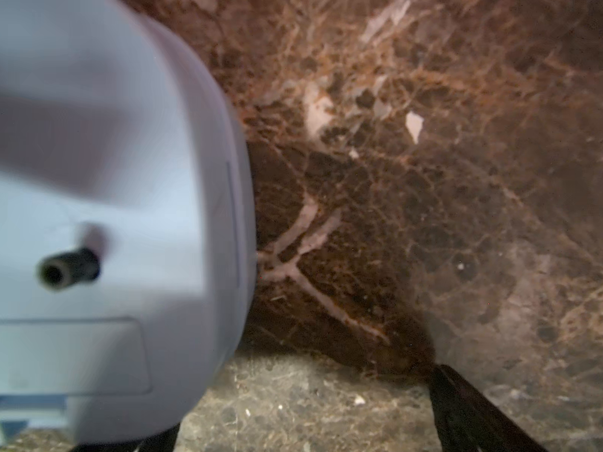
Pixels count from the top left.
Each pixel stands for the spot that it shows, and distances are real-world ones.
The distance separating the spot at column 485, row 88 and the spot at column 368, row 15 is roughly 0.041 m.
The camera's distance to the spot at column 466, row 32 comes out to 0.075 m.
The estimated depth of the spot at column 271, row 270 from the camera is 0.090 m.
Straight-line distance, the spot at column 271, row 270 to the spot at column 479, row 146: 0.079 m.
